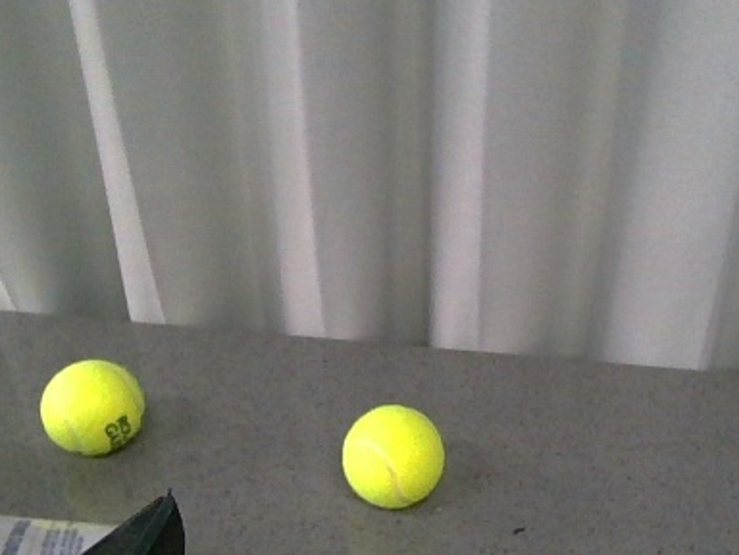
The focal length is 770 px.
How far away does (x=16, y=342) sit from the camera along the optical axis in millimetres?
737

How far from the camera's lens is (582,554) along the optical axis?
468 millimetres

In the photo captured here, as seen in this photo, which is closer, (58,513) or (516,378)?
(58,513)

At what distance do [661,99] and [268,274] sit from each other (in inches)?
15.18

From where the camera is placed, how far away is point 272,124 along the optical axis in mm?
664

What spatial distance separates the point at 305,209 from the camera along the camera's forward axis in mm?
678

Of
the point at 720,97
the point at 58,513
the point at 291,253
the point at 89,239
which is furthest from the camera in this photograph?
the point at 89,239

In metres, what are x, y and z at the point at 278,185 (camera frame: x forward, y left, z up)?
(0.685, 0.078, 0.078)

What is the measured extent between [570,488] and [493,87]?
0.305 m

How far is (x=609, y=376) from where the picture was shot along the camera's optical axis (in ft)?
2.193

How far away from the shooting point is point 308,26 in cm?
60.2

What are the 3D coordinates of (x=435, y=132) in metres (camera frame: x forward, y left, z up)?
(0.640, -0.055, 0.118)

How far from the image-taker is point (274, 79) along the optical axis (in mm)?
642

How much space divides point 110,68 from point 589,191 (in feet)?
1.326

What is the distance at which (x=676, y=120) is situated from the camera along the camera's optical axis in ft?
1.931

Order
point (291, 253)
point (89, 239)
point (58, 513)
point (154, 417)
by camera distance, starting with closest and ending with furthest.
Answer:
point (58, 513) < point (154, 417) < point (291, 253) < point (89, 239)

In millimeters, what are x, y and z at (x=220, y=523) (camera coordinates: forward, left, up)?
(506, 99, -164)

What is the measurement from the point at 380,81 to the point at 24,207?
361mm

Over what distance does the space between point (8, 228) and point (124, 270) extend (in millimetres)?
112

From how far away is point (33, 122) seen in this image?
72.2 cm

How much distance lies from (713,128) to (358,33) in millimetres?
282

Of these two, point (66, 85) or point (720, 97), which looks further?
point (66, 85)

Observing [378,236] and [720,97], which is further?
[378,236]
